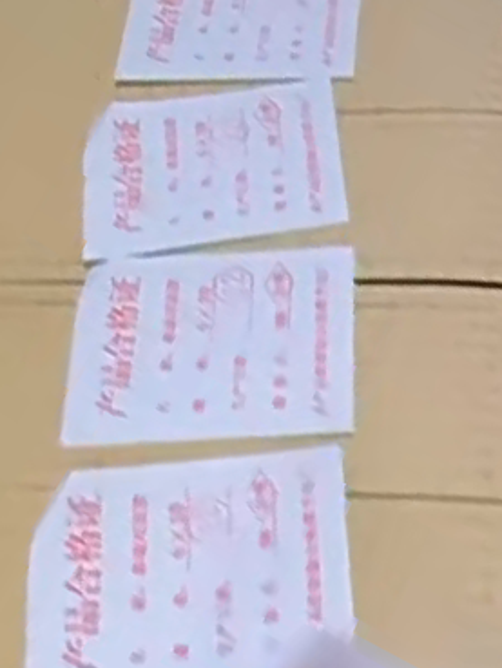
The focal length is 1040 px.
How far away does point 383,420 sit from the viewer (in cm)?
35.8

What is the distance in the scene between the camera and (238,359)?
380 mm

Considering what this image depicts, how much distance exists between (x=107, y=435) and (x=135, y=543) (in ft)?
0.140

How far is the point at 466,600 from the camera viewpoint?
32.4 cm

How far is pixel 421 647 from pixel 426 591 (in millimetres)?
17

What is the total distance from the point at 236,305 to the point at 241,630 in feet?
0.389

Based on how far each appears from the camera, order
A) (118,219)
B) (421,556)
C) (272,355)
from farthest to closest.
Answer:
(118,219), (272,355), (421,556)

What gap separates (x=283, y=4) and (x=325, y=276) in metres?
0.146

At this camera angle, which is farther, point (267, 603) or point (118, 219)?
point (118, 219)

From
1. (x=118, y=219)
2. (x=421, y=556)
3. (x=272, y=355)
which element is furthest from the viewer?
(x=118, y=219)

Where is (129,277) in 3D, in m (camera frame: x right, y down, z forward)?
(-0.046, -0.022, 0.401)

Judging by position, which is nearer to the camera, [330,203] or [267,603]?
[267,603]

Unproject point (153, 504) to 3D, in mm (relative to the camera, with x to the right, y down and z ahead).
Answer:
(-32, 57, 356)

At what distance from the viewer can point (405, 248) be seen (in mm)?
389

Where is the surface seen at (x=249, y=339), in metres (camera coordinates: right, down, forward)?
(0.000, 0.002, 0.383)

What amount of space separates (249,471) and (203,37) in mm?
206

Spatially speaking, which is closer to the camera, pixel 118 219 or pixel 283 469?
pixel 283 469

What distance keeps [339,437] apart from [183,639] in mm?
83

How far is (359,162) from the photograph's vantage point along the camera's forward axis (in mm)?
411

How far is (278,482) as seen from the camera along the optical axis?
13.92 inches

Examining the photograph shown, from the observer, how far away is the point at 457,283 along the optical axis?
1.246 ft

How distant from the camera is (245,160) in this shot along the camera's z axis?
0.420 metres

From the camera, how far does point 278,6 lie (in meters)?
0.459
